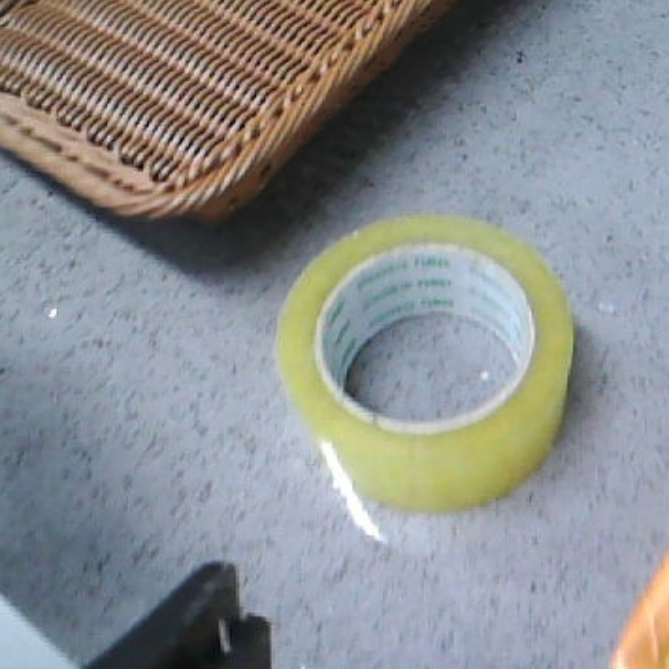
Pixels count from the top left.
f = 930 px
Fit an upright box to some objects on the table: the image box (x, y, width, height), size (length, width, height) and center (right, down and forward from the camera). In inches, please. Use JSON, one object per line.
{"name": "clear yellow tape roll", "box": [277, 217, 296, 294], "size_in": [4.3, 4.2, 1.9], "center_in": [1.5, 0.5, 14.2]}

